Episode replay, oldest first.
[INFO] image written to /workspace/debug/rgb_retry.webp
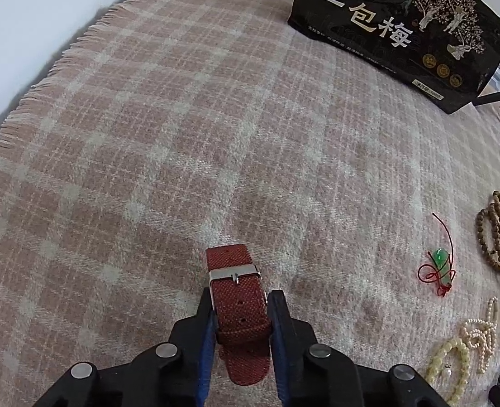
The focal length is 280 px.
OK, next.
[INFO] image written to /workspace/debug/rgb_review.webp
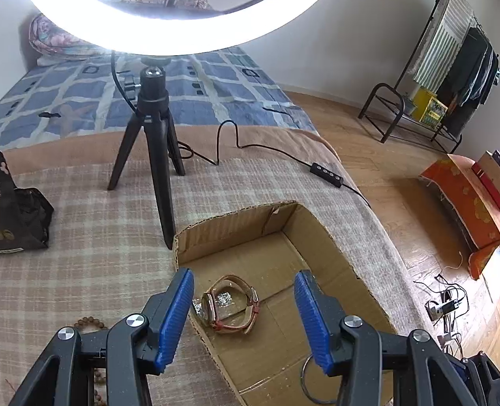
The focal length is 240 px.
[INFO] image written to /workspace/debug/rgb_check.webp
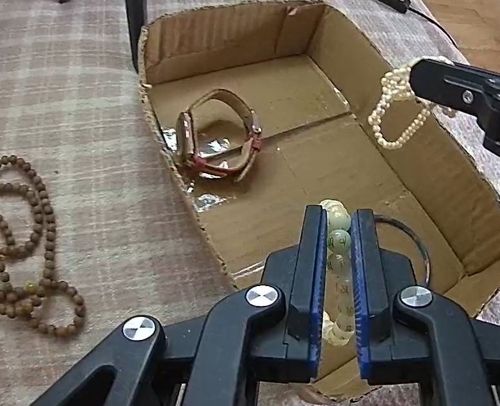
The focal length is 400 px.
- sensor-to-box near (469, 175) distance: 24.1 centimeters
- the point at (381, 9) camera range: 41.9 centimeters
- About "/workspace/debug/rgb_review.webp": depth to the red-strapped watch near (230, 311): 24.4 centimeters
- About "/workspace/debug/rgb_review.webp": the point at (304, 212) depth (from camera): 30.0 centimeters
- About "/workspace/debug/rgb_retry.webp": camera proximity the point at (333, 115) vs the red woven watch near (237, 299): the red woven watch near (237, 299)
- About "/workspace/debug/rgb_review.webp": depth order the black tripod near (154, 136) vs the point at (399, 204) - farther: the point at (399, 204)
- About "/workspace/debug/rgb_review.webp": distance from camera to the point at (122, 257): 25.6 centimeters
